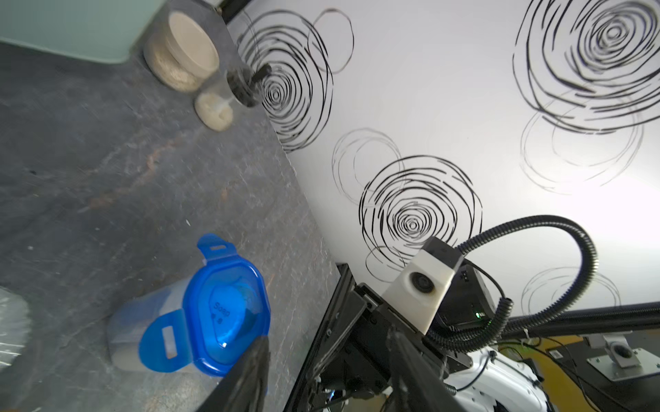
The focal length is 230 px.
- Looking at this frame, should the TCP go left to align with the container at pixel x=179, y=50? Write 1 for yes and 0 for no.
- 1
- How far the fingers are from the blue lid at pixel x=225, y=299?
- 122 millimeters.
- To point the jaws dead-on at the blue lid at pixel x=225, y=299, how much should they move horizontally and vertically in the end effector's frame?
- 81 millimeters to the left, 56 millimeters down.
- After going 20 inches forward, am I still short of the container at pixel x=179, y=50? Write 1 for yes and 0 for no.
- 0
